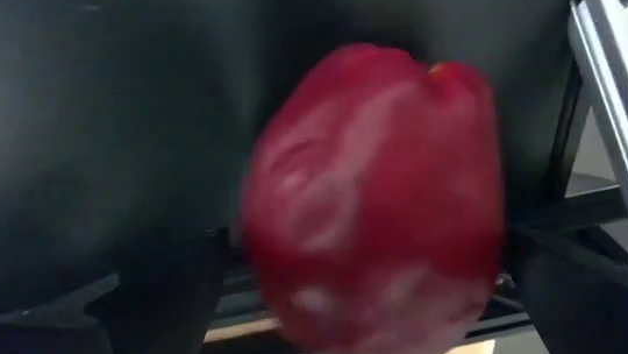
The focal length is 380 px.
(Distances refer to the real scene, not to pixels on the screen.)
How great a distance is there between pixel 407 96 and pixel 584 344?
6.6 centimetres

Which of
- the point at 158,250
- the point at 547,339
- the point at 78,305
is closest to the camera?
the point at 78,305

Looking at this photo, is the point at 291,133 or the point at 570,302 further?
the point at 291,133

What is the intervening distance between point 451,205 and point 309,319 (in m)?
0.05

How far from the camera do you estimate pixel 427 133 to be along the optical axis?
9.2cm

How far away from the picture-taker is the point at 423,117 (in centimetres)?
9.2

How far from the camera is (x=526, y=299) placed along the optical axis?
0.09m

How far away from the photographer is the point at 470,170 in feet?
0.31

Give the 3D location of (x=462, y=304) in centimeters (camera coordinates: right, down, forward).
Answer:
(4.2, 3.6, 10.3)

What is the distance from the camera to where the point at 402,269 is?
0.310ft

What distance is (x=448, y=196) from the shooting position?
94 mm

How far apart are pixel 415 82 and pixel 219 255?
0.221 ft

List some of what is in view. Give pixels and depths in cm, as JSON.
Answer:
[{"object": "red apple", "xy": [377, 204], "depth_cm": 9.0}]

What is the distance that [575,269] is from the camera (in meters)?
0.07

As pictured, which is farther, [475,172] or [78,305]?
[475,172]

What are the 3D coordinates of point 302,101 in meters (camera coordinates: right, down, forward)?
(-0.003, -0.020, 0.101)

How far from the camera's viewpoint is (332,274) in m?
0.09
